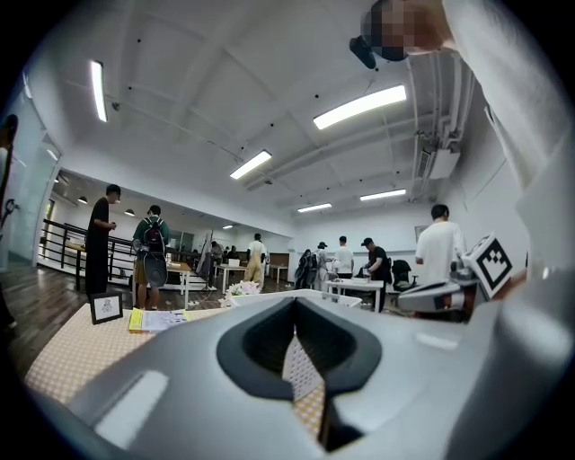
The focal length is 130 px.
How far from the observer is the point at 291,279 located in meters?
5.540

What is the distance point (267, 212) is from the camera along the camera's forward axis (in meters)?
5.008

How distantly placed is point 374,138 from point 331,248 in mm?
3749

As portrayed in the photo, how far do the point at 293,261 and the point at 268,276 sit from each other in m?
1.688

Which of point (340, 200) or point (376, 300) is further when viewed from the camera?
point (340, 200)

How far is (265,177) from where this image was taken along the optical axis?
3.693 m

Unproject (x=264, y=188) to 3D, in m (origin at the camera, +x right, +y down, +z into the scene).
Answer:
(-0.867, -1.396, 4.424)

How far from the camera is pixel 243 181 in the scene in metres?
4.173

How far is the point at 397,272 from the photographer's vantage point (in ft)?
9.956

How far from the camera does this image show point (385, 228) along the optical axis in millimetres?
3983

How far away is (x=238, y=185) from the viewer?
4156mm

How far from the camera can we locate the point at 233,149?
293.9 cm

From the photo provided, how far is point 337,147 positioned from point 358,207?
2644 millimetres

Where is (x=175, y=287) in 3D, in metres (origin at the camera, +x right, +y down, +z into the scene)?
(-2.833, 1.429, 2.612)

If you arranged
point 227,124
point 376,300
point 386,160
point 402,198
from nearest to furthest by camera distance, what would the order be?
point 376,300 → point 227,124 → point 386,160 → point 402,198

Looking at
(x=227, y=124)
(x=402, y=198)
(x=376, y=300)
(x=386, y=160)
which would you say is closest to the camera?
(x=376, y=300)

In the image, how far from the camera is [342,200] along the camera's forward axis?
4600mm

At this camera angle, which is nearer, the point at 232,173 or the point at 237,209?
the point at 232,173

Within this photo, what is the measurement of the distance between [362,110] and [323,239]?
4.378 metres

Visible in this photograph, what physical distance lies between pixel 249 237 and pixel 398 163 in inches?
213.39

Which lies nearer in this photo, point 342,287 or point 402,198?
point 342,287

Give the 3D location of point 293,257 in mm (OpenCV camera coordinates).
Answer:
(131, 1200, 5714)

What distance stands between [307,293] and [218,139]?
3.599 meters
